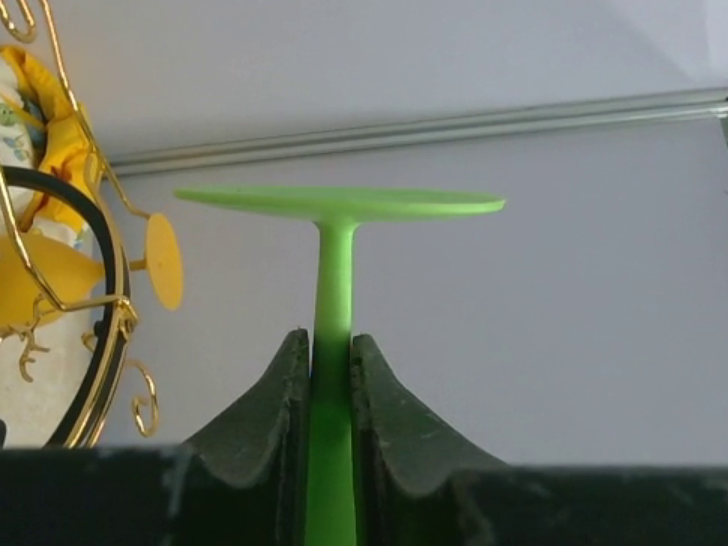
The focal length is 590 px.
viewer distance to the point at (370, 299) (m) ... 0.854
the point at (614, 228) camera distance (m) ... 0.859
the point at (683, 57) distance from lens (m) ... 0.798
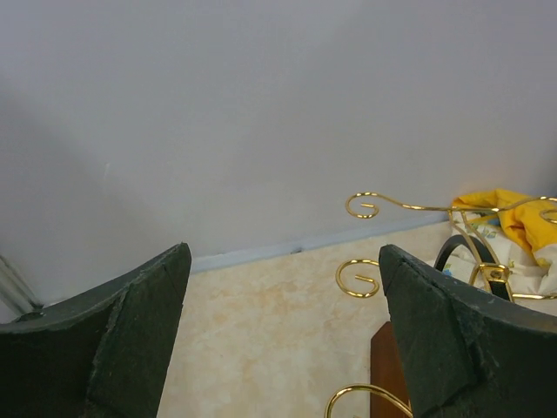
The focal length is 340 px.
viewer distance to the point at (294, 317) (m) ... 0.590
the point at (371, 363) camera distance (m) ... 0.511
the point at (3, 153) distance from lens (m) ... 0.509
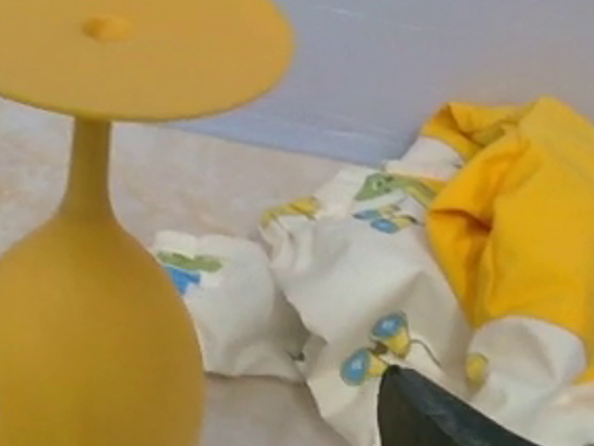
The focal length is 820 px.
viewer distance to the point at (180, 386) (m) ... 0.224
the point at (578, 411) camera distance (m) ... 0.362
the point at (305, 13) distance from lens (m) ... 0.499
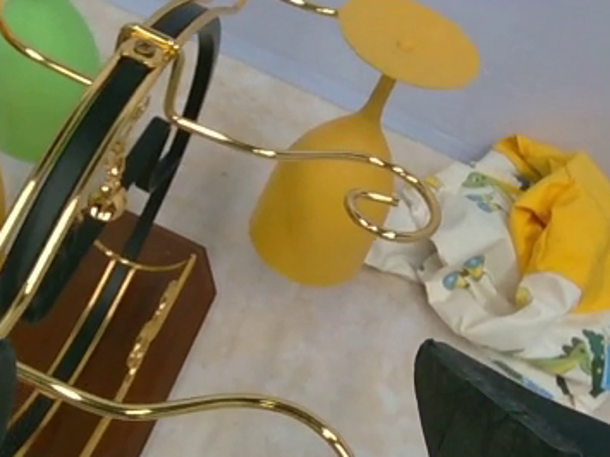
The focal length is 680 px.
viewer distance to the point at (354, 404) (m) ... 0.520
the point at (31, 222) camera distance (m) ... 0.210
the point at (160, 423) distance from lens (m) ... 0.459
